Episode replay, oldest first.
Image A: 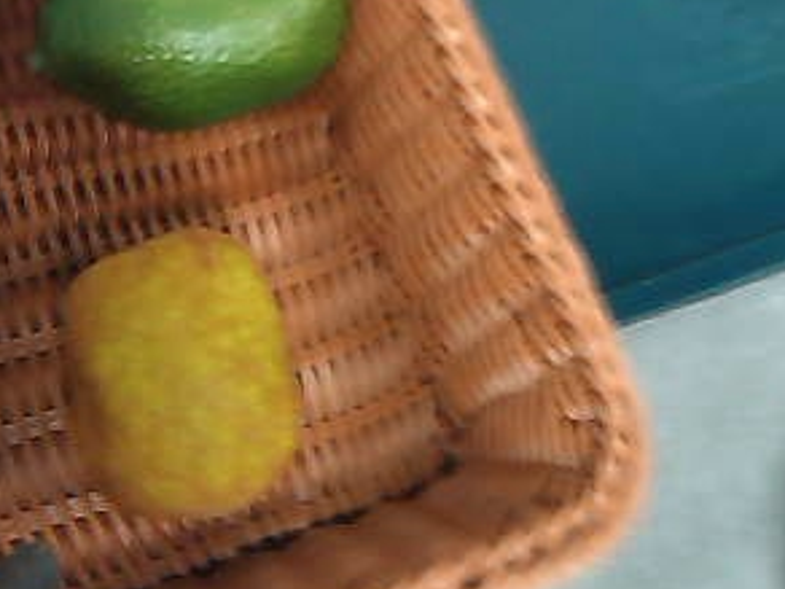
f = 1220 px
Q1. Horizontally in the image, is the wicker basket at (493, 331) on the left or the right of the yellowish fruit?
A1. Right

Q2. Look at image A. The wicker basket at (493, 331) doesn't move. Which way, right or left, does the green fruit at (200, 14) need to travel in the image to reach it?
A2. Right

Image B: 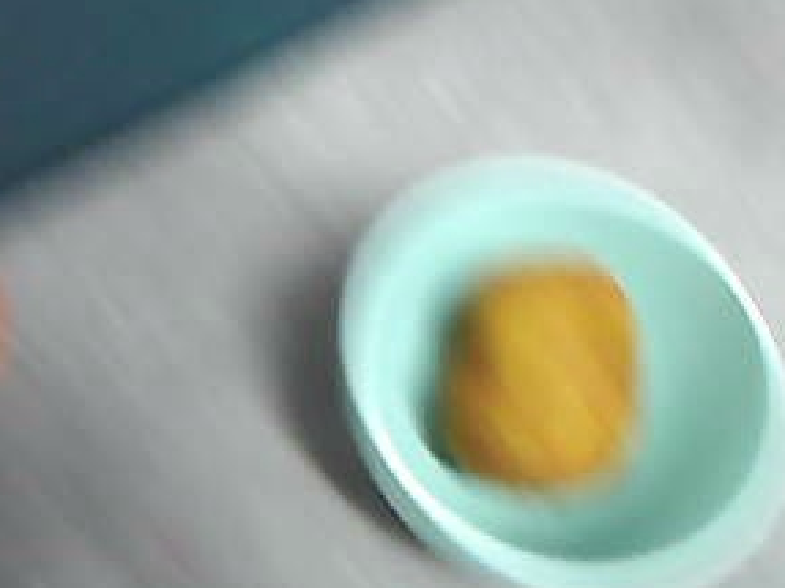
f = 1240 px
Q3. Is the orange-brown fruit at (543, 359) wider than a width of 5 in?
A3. No

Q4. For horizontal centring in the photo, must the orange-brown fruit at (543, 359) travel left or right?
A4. Left

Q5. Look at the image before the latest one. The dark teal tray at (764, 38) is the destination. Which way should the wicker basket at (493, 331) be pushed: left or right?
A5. Right

